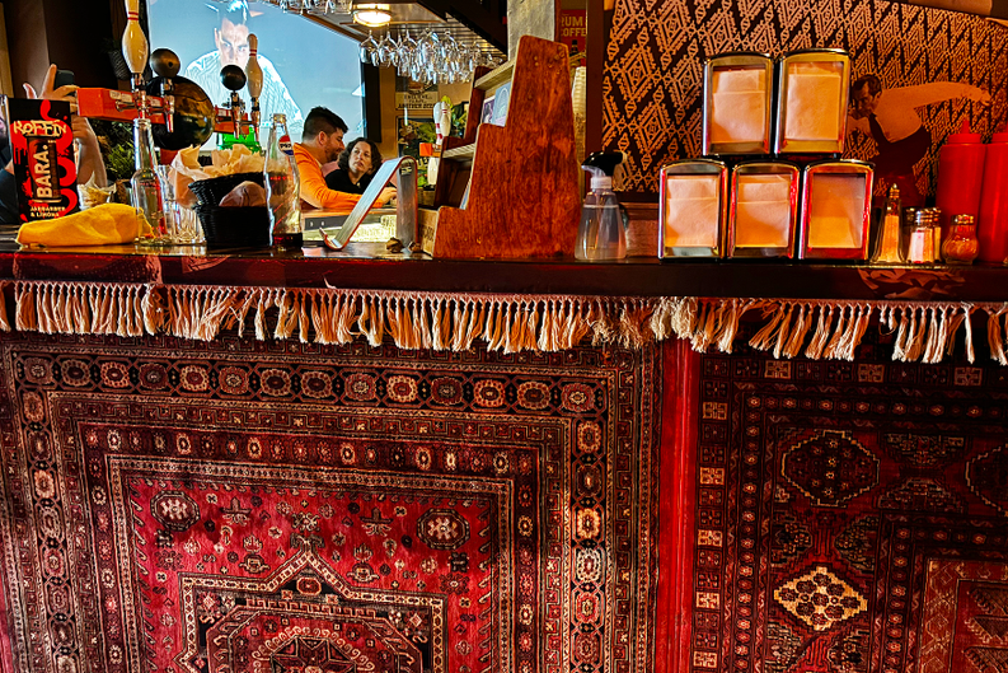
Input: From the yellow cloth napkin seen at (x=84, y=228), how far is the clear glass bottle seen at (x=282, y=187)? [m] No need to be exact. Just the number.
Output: 0.4
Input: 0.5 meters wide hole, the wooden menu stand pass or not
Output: yes
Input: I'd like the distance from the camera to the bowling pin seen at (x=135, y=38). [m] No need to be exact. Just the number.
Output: 1.7
